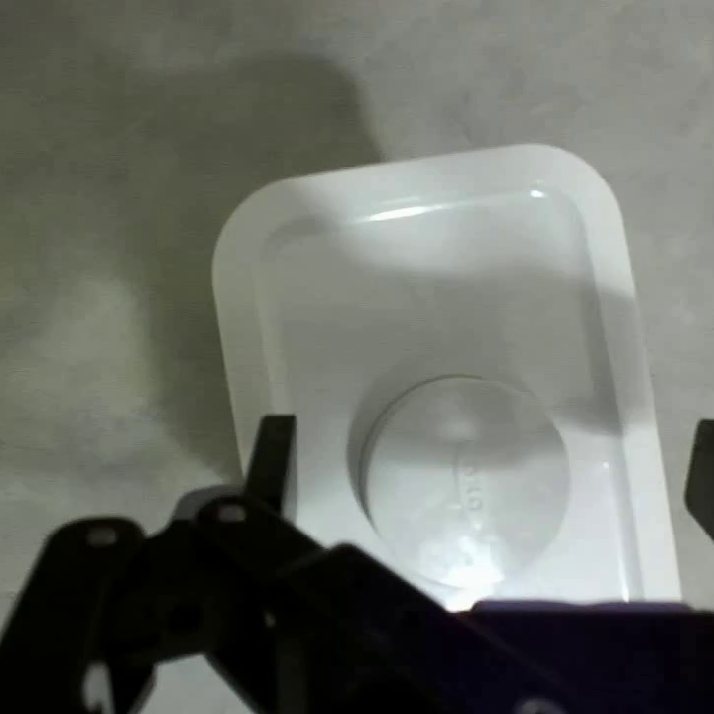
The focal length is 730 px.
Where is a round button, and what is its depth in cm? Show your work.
Position in the image: (466, 464)
Edges: (365, 450), (564, 512)
Size in pixels = sqrt((564 - 365)**2 + (512 - 450)**2) = 208 px
Actual size ~ 5.2 cm
Depth = focal length * actual size / size in pixels = 730 * 5.2 / 208 = 18.2 cm
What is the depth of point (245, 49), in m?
0.330
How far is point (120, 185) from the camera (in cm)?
32.7
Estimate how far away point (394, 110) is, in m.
0.339
